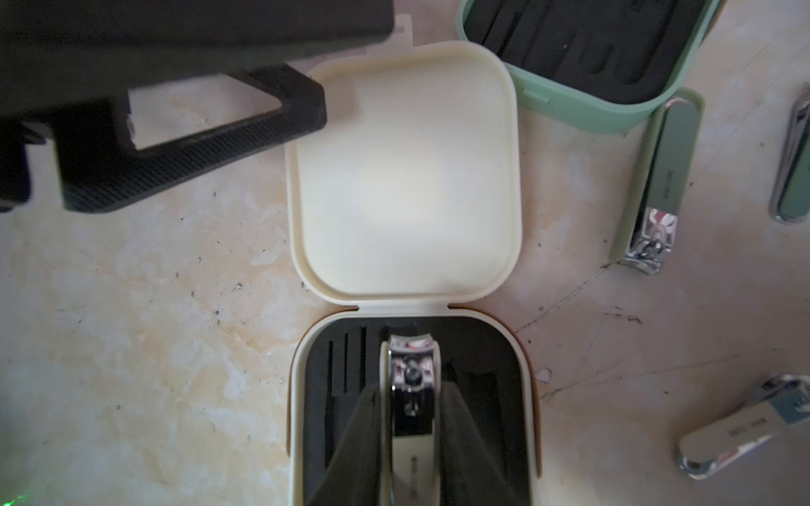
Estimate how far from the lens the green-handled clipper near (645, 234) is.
Close to 122 mm.
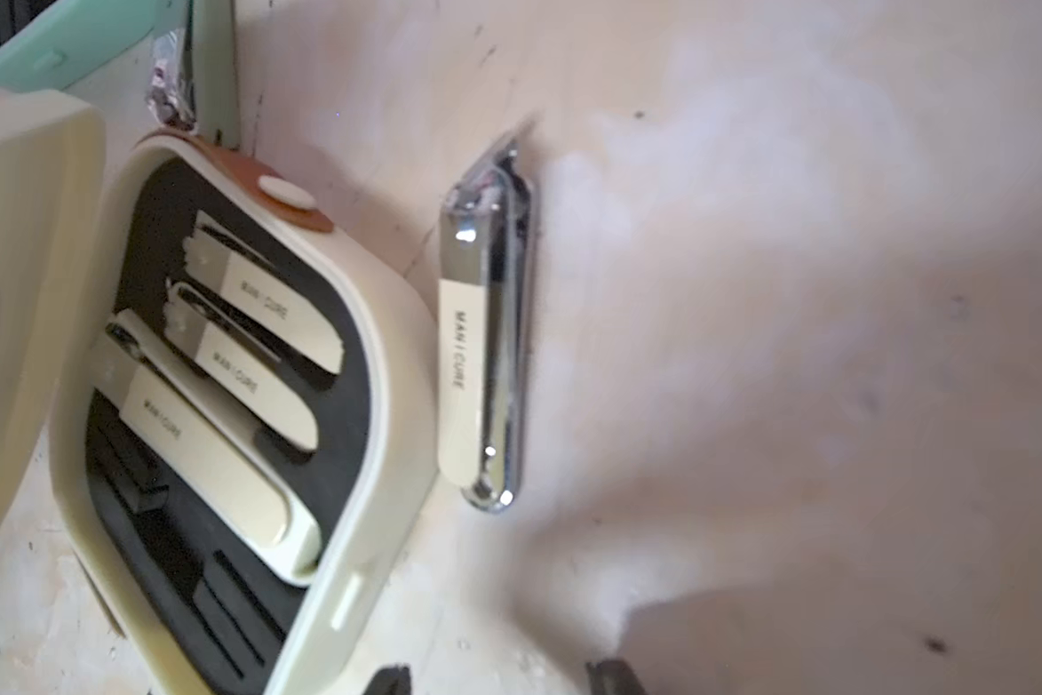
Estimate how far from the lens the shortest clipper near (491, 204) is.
Close to 102 mm.
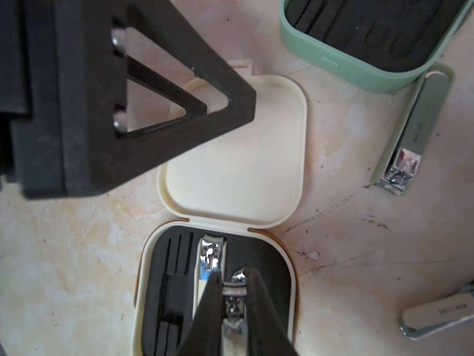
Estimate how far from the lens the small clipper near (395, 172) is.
Close to 122 mm.
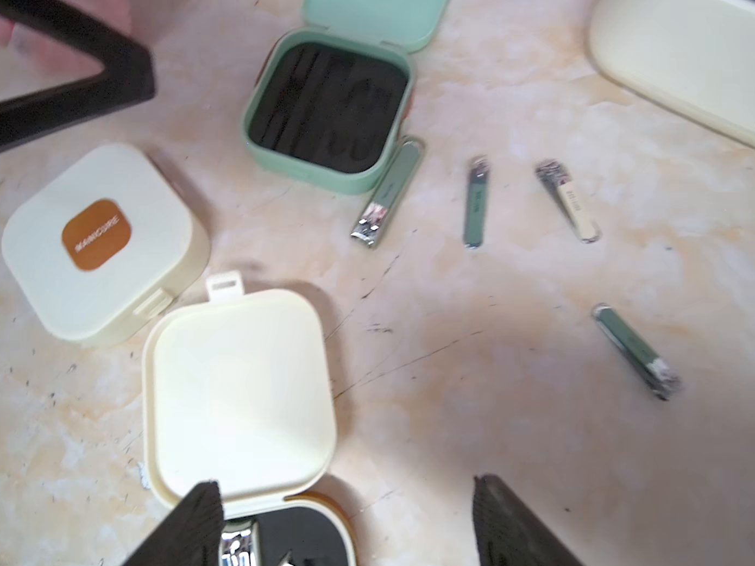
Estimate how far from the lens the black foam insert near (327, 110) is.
Close to 272 mm.
